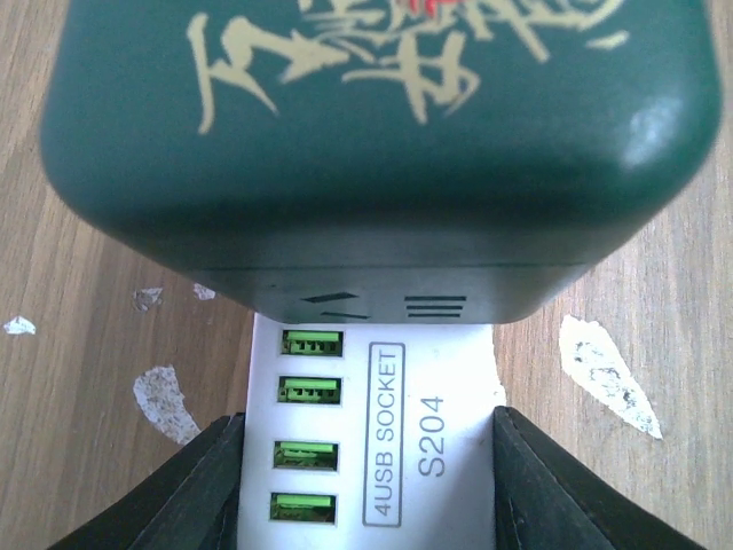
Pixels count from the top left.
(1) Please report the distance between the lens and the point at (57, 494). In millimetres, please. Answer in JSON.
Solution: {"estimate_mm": 122}
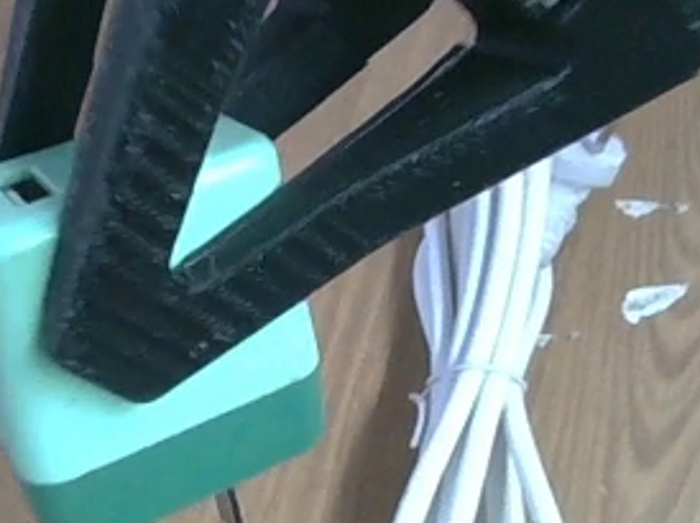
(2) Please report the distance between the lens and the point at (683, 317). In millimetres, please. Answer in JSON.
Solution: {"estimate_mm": 325}
